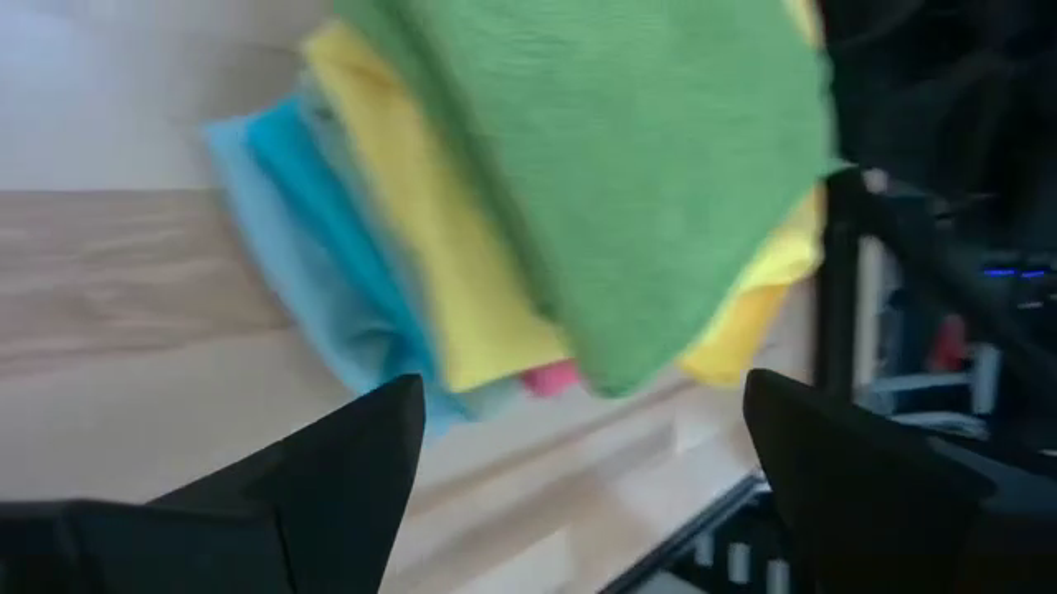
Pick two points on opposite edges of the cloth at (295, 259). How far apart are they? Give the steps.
Actual size ≈ 1.9 cm
Endpoints: (266, 280), (316, 245)
Apparent size = √((316 - 266)² + (280 - 245)²) = 61 px
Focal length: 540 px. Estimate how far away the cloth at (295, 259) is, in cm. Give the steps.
Depth = focal length × actual size / apparent size = 540 × 1.9 / 61 = 16.8 cm
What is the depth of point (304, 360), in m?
0.18
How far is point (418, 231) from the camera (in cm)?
12.7
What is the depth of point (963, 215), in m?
0.22
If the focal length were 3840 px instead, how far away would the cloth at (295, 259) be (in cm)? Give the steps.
Depth = focal length × actual size / apparent size = 3840 × 1.9 / 61 = 119.6 cm
